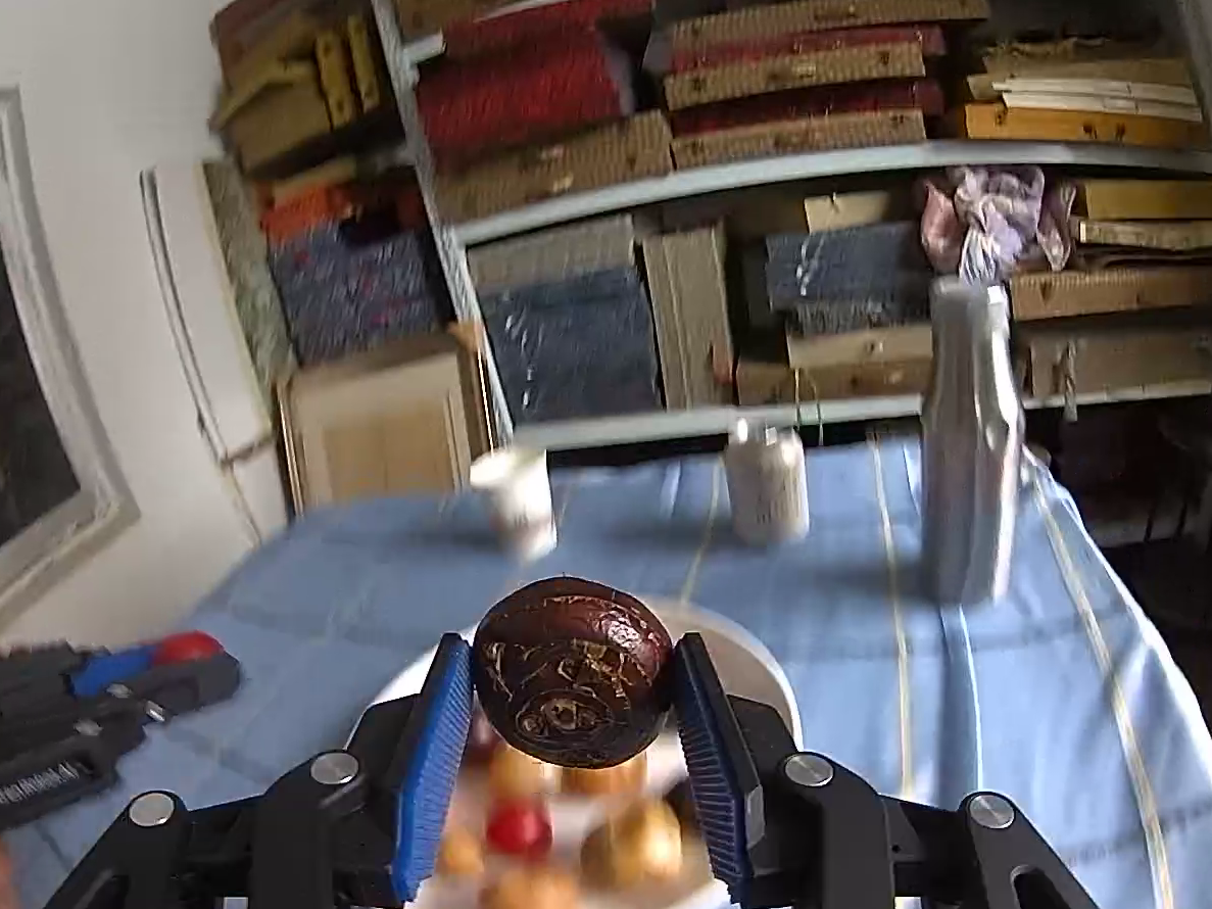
Q: If someone behind the camera can't find the paper cup, should I say check to the right or left of the small red fruit at (188, 646)?
[a] left
[b] right
A: b
Q: From the camera's perspective, is 'to the right of the small red fruit at (188, 646)' a wrong description of where the paper cup is?
[a] yes
[b] no
A: b
Q: Suppose the image is rotated 180 degrees. Which of the paper cup or the cherry tomato at (517, 825) would end up nearer the top edge?
[a] the cherry tomato
[b] the paper cup
A: a
Q: Suppose a depth sensor read the paper cup as exactly as far away as the cherry tomato at (517, 825), and the reading for the cherry tomato at (517, 825) was accurate. Was the reading for the paper cup too low or too high?
[a] too low
[b] too high
A: a
Q: If a radar at the camera scanned the scene, which of the paper cup or the cherry tomato at (517, 825) would give the shorter echo delay?
[a] the paper cup
[b] the cherry tomato
A: b
